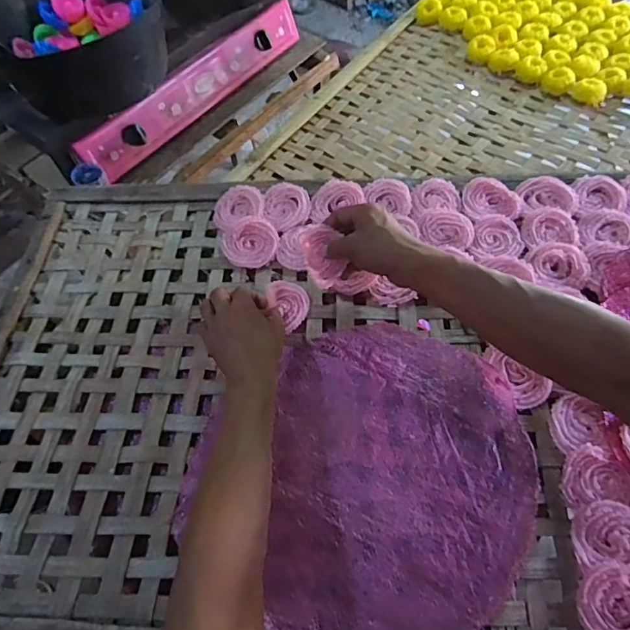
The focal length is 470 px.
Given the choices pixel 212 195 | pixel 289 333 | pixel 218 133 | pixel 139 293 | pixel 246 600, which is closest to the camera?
pixel 246 600

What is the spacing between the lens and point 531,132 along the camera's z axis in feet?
2.448

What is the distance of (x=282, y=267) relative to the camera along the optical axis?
0.631 meters

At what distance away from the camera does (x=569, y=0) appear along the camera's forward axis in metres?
0.881

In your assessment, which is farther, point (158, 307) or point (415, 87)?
point (415, 87)

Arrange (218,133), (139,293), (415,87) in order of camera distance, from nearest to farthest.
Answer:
(139,293)
(415,87)
(218,133)

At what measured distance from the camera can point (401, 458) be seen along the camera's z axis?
1.539 feet

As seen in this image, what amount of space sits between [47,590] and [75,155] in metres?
0.865

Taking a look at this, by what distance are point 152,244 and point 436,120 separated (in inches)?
19.26

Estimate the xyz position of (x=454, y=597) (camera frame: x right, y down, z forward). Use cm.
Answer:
(12.2, 24.9, 39.3)

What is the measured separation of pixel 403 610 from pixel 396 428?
168 mm

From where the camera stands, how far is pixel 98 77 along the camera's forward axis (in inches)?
38.21

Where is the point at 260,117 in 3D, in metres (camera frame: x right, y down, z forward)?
(-0.142, -0.520, 1.286)

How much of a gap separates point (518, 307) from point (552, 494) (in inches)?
7.54

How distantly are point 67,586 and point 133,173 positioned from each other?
91.4 centimetres

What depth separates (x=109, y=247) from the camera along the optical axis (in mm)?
681

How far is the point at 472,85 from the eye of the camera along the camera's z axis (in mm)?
817

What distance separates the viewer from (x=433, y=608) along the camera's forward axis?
38.9 cm

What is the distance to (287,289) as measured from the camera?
0.600 m

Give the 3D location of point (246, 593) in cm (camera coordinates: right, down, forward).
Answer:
(-4.9, 19.8, 32.5)

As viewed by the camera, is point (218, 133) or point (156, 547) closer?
point (156, 547)

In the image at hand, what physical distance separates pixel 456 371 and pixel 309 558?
247 millimetres

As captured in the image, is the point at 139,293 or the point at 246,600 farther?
the point at 139,293
